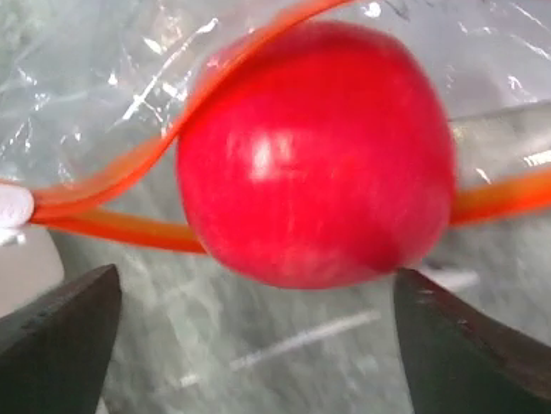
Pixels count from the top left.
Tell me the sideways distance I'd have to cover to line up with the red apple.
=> right: 1.5 cm
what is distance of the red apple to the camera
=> 12.9 cm
